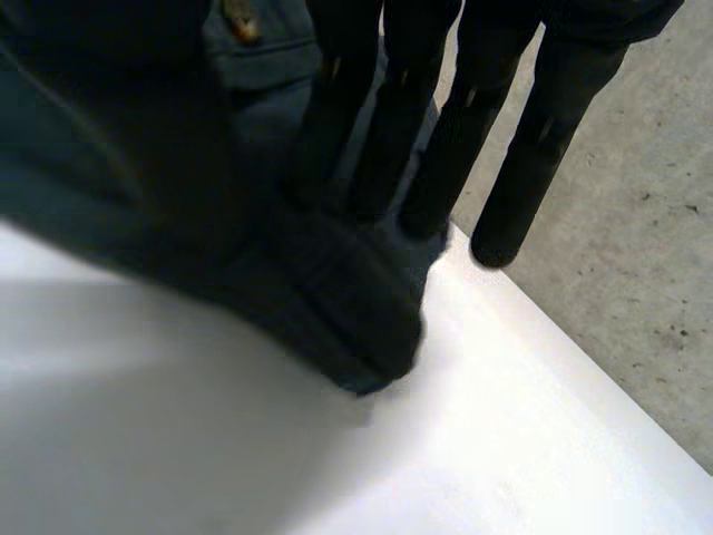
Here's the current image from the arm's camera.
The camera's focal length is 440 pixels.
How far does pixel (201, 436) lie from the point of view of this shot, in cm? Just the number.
22.1
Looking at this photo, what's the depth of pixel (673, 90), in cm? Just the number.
42.3
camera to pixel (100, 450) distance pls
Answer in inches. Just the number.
7.7
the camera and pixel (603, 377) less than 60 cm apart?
Yes
